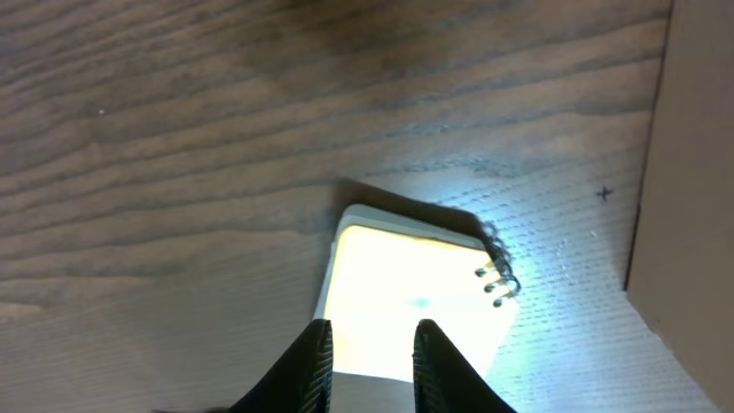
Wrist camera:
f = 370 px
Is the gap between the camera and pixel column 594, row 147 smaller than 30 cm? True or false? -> true
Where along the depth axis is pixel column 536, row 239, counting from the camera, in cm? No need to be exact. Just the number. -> 16
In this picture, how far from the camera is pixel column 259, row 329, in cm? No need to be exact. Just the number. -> 20
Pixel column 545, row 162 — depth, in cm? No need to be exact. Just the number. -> 15
